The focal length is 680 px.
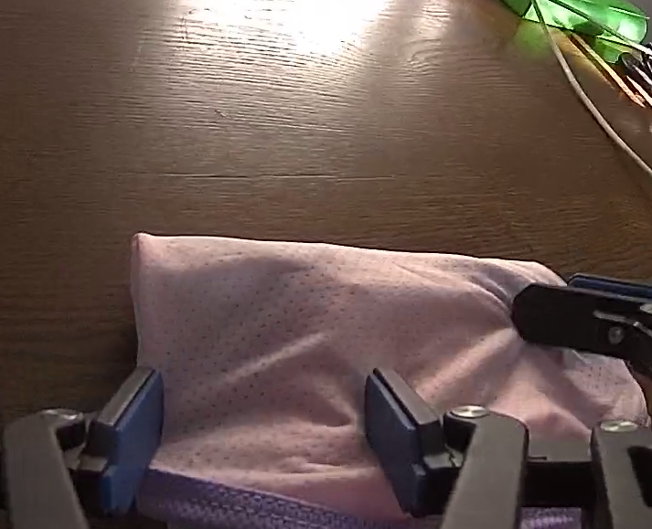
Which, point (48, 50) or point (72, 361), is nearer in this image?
point (72, 361)

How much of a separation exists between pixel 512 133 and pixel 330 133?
0.380 feet

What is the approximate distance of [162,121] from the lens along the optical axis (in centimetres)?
25.9

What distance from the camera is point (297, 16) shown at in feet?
1.184

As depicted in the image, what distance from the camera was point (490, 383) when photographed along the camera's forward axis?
0.190m

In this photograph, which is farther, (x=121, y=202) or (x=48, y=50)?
(x=48, y=50)

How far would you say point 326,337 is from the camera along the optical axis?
0.176 meters

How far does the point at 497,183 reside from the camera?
311 millimetres

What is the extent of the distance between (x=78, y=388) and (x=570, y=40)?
0.470 m

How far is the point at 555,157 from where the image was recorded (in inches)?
13.86

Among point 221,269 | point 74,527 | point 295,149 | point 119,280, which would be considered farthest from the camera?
point 295,149

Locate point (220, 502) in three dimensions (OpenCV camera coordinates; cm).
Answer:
(-2.2, 5.2, 14.2)

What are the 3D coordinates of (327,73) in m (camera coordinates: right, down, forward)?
(0.002, -0.093, 0.326)

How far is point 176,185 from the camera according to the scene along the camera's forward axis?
0.237m

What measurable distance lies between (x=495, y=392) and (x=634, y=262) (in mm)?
162

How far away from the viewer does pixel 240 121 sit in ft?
0.903

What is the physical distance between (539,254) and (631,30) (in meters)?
0.372

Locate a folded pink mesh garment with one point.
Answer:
(314,333)
